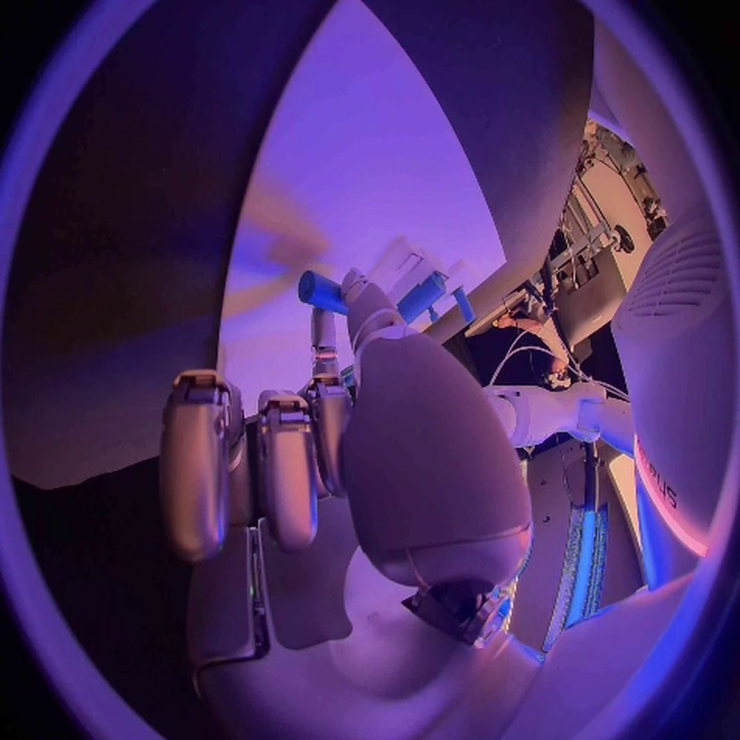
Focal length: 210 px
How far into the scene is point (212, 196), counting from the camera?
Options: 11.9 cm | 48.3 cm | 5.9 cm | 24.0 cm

5.9 cm

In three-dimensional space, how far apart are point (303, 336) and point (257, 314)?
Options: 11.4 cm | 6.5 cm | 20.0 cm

6.5 cm

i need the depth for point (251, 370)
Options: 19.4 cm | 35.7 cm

19.4 cm

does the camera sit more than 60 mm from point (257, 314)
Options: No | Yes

Yes

